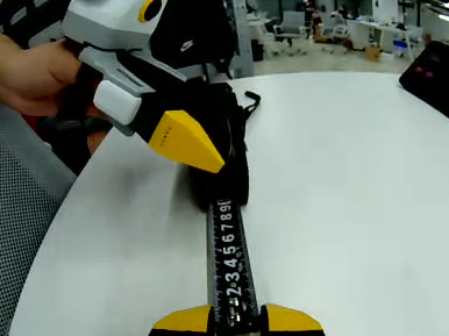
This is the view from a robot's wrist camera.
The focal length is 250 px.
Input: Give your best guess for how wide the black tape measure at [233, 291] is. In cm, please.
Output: 2.2 cm
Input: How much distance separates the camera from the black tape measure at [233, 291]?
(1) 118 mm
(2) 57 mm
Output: 1
